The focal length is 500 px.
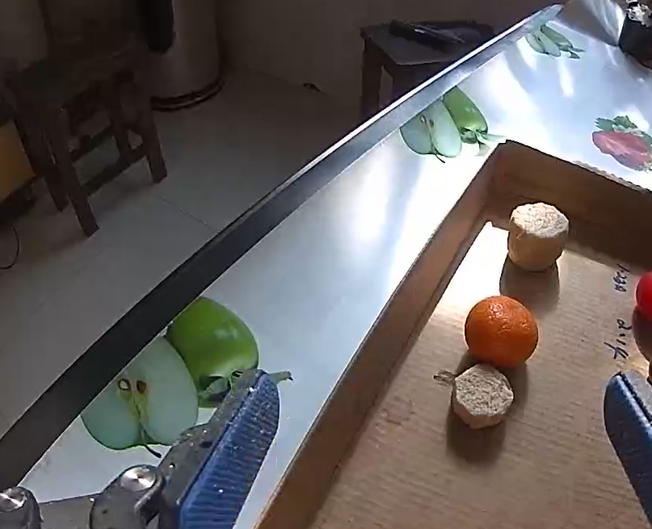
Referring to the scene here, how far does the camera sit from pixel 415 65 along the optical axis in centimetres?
103.0

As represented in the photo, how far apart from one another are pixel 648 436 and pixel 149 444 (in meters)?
0.192

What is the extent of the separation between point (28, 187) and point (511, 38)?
4.915ft

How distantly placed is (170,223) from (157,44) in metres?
0.714

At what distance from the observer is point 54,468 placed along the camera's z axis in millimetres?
182

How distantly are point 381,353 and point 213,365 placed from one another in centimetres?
7.8

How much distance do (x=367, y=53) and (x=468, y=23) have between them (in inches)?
12.11

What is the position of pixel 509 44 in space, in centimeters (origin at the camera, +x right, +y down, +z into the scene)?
(17.3, -21.8, 43.1)

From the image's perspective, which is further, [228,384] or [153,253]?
[153,253]

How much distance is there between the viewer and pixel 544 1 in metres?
1.087

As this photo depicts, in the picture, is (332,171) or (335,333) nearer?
(335,333)

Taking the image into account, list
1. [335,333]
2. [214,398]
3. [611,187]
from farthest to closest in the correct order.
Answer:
[611,187], [335,333], [214,398]

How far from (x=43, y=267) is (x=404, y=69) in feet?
3.655

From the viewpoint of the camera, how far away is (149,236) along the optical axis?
134.8 centimetres

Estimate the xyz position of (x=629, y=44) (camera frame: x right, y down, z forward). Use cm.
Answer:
(36.7, -27.9, 49.0)

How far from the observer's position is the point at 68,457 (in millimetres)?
185

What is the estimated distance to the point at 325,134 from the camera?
164.4 cm

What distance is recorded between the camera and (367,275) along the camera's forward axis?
265 mm

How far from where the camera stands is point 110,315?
1168mm

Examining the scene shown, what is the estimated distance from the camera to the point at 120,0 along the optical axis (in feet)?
4.915

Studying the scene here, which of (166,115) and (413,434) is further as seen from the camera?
(166,115)

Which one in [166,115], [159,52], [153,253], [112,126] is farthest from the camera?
[166,115]

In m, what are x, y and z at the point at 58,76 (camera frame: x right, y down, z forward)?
(-0.751, -0.476, 1.135)
